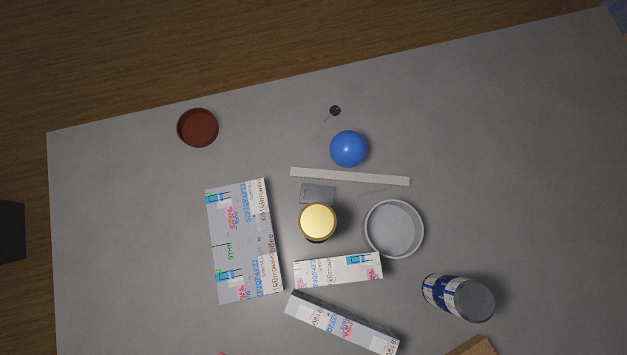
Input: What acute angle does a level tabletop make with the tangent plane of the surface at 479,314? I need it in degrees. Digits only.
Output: 0
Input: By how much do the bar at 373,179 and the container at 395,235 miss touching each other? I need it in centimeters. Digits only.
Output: 3.3
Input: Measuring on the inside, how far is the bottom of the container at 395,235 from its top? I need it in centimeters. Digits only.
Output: 3.6
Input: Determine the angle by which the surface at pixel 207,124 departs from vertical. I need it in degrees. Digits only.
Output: 90
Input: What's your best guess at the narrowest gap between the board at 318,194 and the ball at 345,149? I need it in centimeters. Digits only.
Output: 3.6
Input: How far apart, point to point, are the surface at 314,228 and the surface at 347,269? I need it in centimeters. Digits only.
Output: 8.4
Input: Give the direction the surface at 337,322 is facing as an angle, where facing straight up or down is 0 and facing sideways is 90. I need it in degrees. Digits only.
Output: 0
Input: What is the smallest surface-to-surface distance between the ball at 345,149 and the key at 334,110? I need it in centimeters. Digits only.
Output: 4.8
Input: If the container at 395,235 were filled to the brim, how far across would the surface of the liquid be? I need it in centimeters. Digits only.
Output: 8.9
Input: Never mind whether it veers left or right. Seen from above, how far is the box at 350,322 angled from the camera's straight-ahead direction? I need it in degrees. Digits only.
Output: 66
